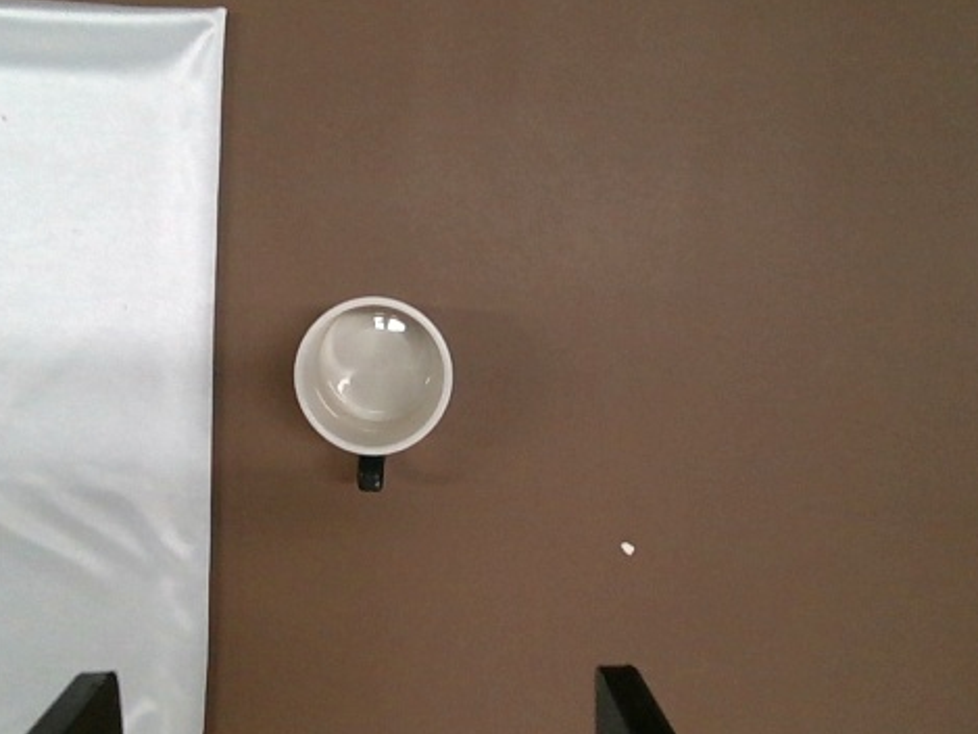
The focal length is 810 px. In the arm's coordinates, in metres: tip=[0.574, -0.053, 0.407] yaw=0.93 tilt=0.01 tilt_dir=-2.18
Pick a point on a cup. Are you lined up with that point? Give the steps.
Cup: pixel (374, 374)
Spot straight below the gripper: (401, 405)
Error right in the picture ≈ -0.018 m
Error up in the picture ≈ 0.021 m
Picture right, in the arm's axes = (cos(yaw), sin(yaw)) = (cos(0.93), sin(0.93)) = (0.598, 0.802)
Picture up, in the arm's axes = (-sin(yaw), cos(yaw)) = (-0.802, 0.598)
Move = error right · picture right + error up · picture up = -0.018 · (0.598, 0.802) + 0.021 · (-0.802, 0.598) = (-0.028, -0.002) m
Goal = tip + move = (0.574, -0.053) + (-0.028, -0.002) = (0.546, -0.055) m
Length of the move = √((-0.028)² + (-0.002)²) = 0.028 m
Lined up (within 0.02 m)? 0.028 ≥ 0.02, so no
